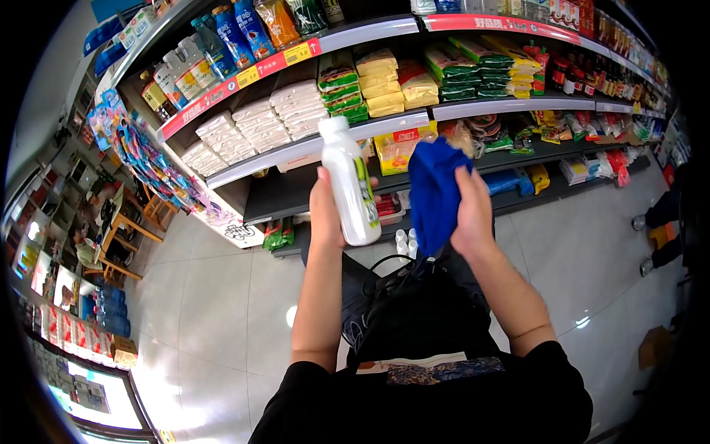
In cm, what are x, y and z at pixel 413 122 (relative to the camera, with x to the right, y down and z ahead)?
(18.5, -27.8, 62.3)

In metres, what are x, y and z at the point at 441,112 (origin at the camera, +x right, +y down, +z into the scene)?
(0.272, -0.312, 0.604)

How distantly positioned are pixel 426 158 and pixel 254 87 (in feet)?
2.143

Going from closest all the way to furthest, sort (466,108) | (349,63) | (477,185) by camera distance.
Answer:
(477,185)
(349,63)
(466,108)

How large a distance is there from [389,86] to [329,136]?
1.287 ft

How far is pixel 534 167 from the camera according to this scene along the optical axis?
92.1 centimetres

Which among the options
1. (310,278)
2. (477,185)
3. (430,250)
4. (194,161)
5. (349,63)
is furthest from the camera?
(194,161)

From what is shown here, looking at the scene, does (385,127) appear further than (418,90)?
Yes

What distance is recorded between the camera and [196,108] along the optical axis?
0.496 meters

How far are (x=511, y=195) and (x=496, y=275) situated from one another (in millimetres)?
879

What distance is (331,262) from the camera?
34.9cm

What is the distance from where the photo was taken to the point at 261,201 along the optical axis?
165.2 centimetres

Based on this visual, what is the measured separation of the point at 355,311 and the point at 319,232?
31.2 centimetres

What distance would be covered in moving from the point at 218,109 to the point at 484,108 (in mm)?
873

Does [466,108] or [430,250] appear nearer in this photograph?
[430,250]

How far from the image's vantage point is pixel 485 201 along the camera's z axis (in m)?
0.257

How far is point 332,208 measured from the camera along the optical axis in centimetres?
31.6

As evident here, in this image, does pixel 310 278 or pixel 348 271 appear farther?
pixel 348 271

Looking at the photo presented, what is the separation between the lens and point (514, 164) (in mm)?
774

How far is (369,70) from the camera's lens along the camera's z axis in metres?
0.509

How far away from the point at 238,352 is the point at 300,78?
1402 millimetres

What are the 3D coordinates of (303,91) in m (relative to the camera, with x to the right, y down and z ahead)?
(-0.132, -0.339, 0.552)

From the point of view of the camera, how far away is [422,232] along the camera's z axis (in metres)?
0.322
